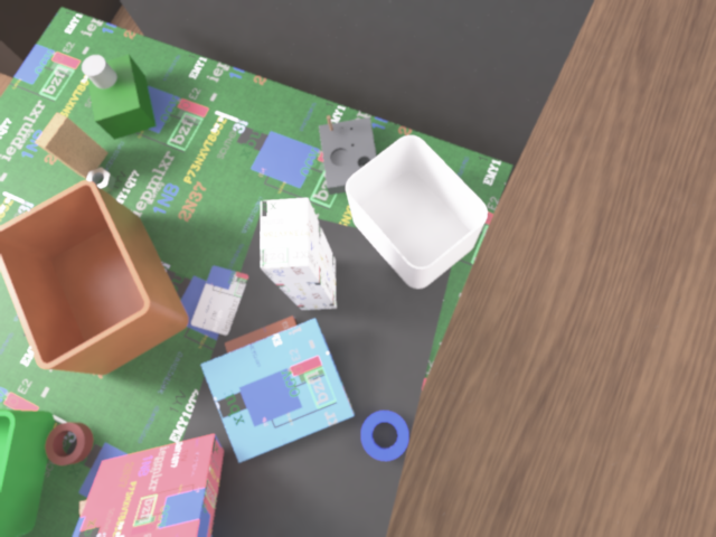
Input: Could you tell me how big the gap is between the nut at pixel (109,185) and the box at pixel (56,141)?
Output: ~0.006 m.
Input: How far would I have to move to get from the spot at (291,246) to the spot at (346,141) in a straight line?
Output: ~0.290 m.
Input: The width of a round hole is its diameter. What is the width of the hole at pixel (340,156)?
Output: ~0.028 m.
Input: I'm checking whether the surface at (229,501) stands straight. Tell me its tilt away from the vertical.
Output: ~90°.
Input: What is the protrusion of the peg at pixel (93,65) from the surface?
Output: ~0.031 m.
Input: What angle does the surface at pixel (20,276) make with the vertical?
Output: ~0°.
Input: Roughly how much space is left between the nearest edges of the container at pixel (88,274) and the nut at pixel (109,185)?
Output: ~0.048 m.
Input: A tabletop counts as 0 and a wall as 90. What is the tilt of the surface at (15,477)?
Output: ~90°.
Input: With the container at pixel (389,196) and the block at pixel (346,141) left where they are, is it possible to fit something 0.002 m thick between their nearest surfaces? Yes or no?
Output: Yes.
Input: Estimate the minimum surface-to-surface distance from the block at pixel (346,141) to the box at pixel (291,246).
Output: ~0.097 m.
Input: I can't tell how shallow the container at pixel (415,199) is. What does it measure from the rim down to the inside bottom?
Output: ~0.098 m.
